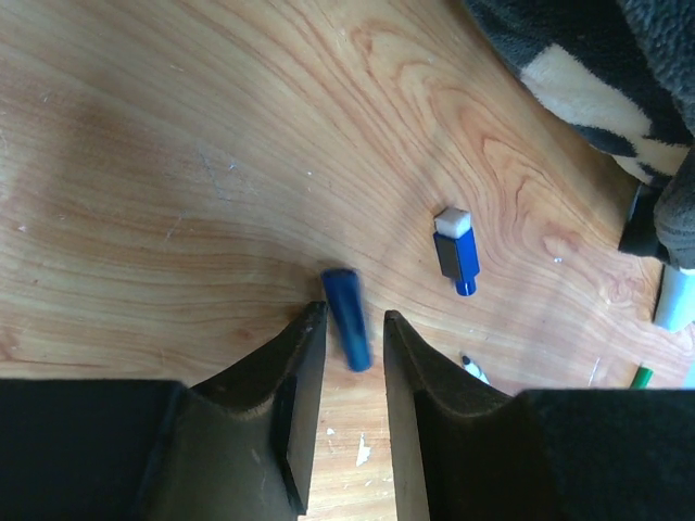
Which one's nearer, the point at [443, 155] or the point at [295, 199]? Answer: The point at [295, 199].
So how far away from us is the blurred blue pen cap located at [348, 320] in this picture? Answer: Approximately 151 mm.
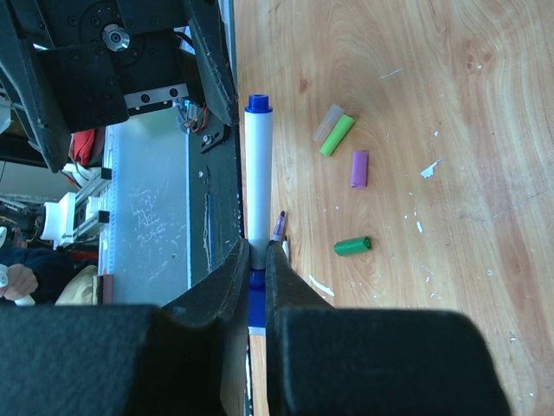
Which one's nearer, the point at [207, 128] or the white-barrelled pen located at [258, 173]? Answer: The white-barrelled pen located at [258, 173].
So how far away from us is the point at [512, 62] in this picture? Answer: Approximately 218 mm.
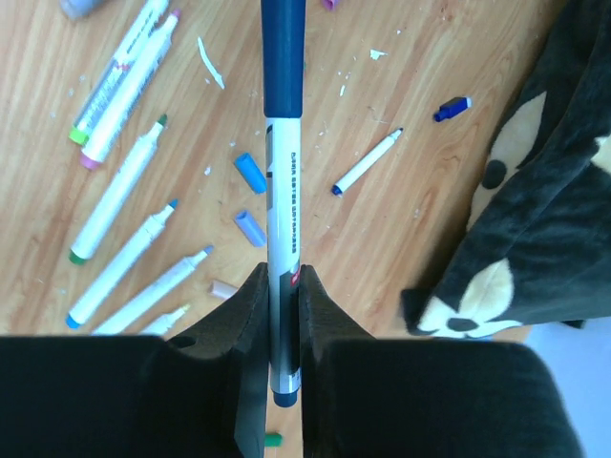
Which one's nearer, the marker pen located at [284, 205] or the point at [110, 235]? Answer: The marker pen located at [284, 205].
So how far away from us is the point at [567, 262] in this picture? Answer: Approximately 322 mm.
